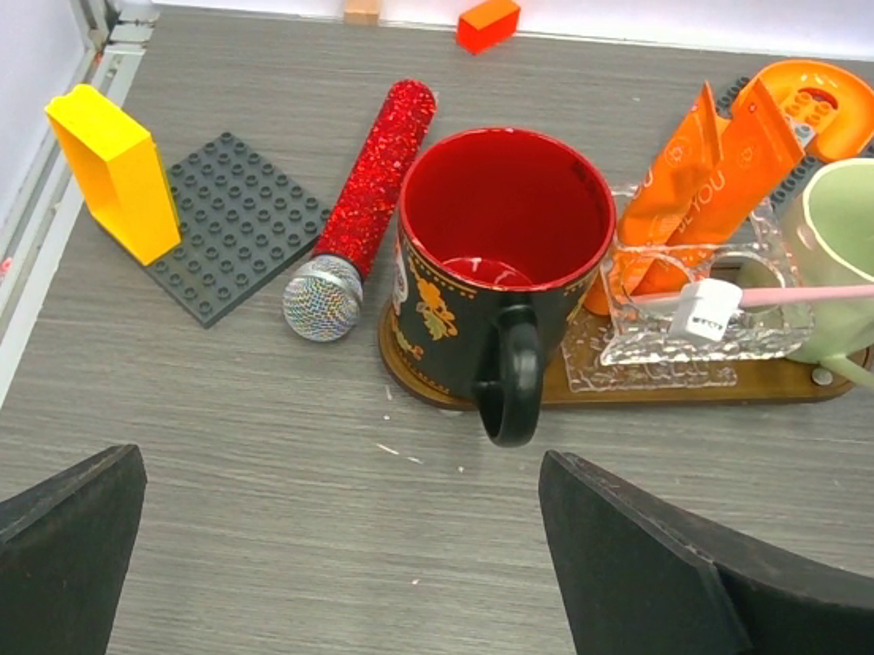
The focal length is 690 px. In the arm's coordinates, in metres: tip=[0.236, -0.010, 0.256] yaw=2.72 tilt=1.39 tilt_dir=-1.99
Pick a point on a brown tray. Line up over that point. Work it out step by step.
Brown tray: at (773, 380)
Going straight down, the gripper lands at: (345, 647)
Offset right in the image ≈ 0.256 m
Offset up in the image ≈ 0.145 m
Image right, in the arm's axes = (cos(yaw), sin(yaw)) = (cos(2.72), sin(2.72)) = (-0.912, 0.409)
Image up, in the arm's axes = (-sin(yaw), cos(yaw)) = (-0.409, -0.912)
Move = offset right · image right + offset up · image up = 0.256 · (-0.912, 0.409) + 0.145 · (-0.409, -0.912) = (-0.293, -0.028) m
Target = tip + move = (0.236, -0.010) + (-0.293, -0.028) = (-0.057, -0.038) m
Distance to move = √((-0.293)² + (-0.028)²) = 0.294 m
Already lined up (within 0.02 m)? 0.294 ≥ 0.02, so no
